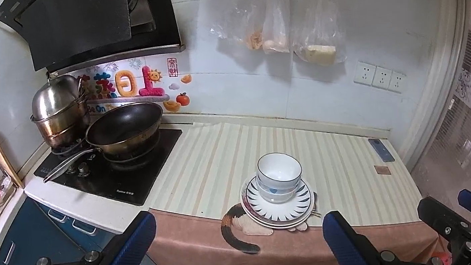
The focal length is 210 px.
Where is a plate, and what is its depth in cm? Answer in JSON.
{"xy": [278, 215], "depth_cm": 50.5}
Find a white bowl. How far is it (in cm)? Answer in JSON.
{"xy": [278, 170], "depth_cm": 54.2}
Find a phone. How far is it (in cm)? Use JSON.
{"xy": [377, 144], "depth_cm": 77.3}
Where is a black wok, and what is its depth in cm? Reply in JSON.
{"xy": [122, 132], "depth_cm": 72.3}
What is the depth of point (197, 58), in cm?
71.5
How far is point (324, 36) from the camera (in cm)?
53.5
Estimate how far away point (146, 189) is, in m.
0.59
